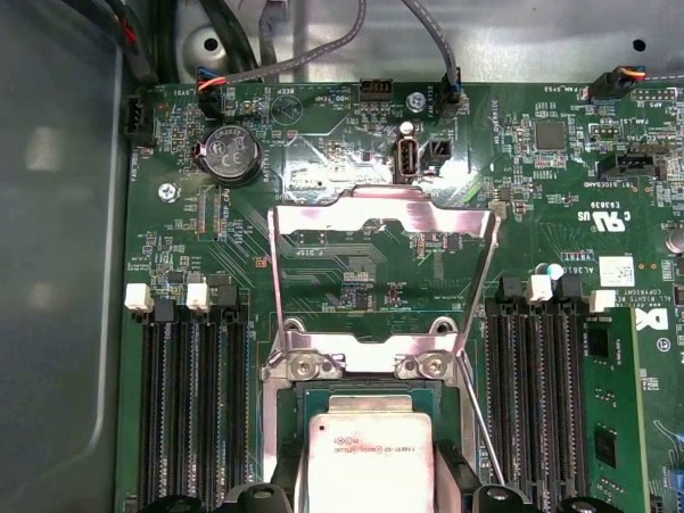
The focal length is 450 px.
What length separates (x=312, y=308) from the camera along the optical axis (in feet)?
0.544

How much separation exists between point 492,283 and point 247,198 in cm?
9.7

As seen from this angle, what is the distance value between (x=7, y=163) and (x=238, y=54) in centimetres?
10.7

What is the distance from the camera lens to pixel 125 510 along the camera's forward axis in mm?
155

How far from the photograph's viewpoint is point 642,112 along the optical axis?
0.176 metres

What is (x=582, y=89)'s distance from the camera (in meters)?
0.177

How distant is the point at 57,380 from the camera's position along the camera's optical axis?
0.433ft

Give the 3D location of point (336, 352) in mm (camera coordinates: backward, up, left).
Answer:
(-158, -34, 2)

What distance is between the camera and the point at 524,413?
0.519 ft

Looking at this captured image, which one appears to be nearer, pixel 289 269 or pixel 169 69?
pixel 289 269

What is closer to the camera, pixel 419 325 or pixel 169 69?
pixel 419 325

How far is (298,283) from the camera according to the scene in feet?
0.547

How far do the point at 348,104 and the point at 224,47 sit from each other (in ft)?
0.203

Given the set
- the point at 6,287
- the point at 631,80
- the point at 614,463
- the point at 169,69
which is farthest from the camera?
the point at 169,69

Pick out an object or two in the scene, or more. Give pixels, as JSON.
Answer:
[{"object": "thin wire locking lever", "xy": [477, 416]}, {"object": "cpu cover", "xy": [380, 206]}]

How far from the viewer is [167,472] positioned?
156mm

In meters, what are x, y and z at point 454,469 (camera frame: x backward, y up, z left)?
(-0.128, -0.062, -0.033)

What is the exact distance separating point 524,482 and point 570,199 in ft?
0.347
